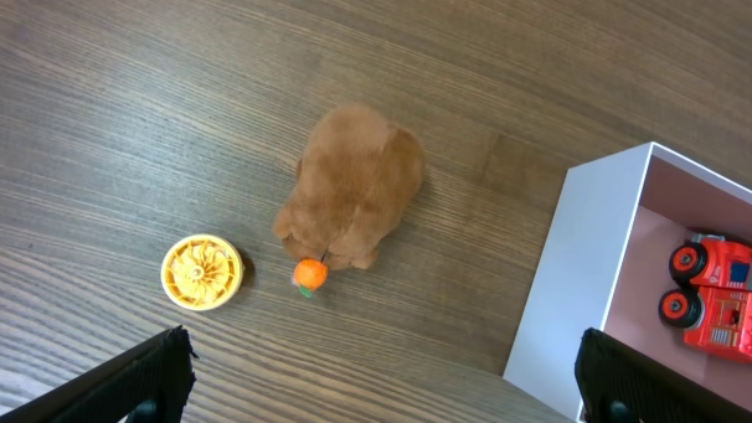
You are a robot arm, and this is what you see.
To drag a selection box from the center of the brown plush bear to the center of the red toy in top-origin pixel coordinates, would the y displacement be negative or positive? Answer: positive
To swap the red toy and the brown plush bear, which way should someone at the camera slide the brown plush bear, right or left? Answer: right
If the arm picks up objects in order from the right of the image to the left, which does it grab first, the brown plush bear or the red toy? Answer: the red toy
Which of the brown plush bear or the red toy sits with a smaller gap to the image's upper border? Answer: the brown plush bear
